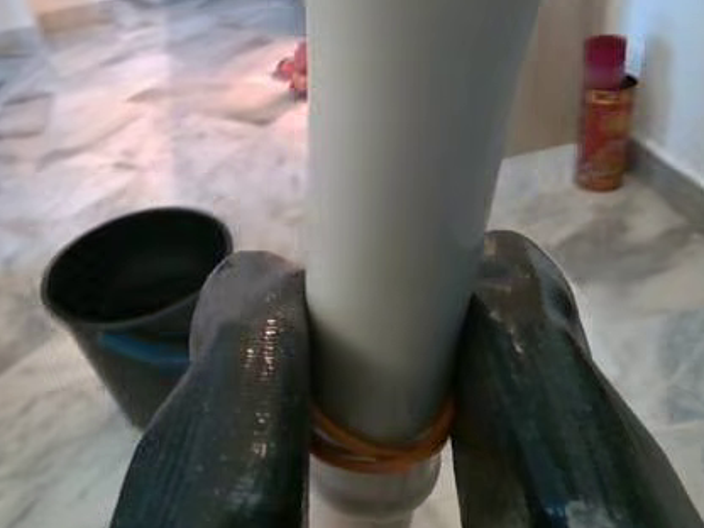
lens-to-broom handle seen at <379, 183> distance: 6.8 cm
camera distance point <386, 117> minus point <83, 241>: -101.9 cm
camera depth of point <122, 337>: 92.0 cm
